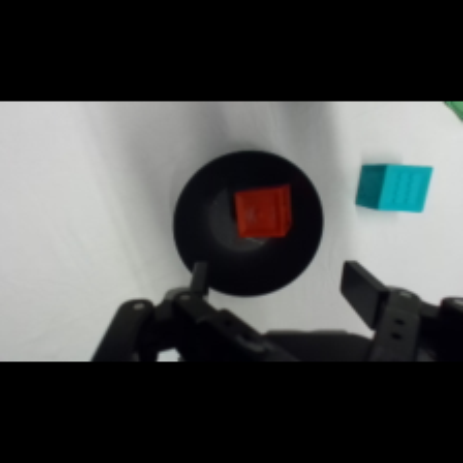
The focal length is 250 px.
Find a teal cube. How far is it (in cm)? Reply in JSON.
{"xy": [383, 187], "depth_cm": 29.2}
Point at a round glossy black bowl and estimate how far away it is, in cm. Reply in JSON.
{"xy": [205, 220], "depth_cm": 33.5}
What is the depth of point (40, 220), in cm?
33.8
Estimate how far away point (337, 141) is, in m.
0.326
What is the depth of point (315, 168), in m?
0.333
